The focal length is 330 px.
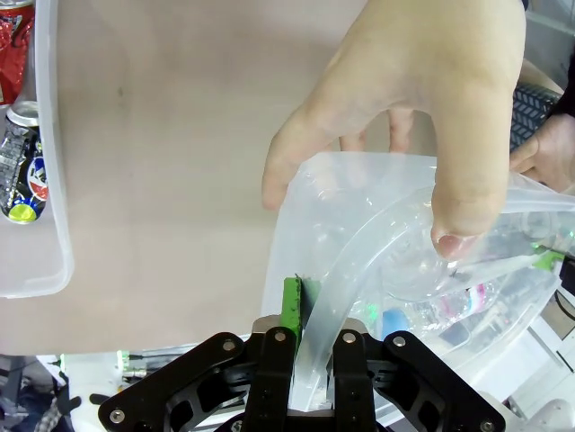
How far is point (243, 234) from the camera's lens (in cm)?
43.2

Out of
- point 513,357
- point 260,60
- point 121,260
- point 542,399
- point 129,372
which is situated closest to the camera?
point 260,60

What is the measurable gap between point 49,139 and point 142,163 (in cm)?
12.7

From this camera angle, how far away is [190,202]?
1.223ft

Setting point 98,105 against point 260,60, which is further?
point 260,60

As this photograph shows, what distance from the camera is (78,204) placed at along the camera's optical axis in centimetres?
31.6

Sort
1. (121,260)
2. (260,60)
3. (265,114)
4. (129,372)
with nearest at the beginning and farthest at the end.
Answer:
(260,60)
(265,114)
(121,260)
(129,372)

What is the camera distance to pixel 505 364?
4.916ft

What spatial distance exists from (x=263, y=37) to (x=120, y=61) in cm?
14.1

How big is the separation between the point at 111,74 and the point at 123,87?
0.019 meters

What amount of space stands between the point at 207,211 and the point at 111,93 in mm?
181

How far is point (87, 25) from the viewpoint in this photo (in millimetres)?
217

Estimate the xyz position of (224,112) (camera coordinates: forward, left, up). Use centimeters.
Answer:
(32.2, 6.6, 11.3)

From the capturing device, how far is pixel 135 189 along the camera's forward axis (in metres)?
0.335

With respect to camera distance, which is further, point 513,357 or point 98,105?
point 513,357

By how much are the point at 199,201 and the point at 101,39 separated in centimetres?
21.4

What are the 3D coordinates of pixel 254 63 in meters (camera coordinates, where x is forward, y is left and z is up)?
(0.302, 0.033, 0.159)

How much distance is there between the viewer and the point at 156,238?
384 millimetres

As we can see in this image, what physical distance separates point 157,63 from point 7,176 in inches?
7.27

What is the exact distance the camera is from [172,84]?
0.285 m

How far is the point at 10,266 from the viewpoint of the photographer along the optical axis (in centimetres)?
31.5

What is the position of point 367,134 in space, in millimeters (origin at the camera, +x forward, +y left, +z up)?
(408, -105, 112)

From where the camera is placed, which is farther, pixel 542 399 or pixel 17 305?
pixel 542 399
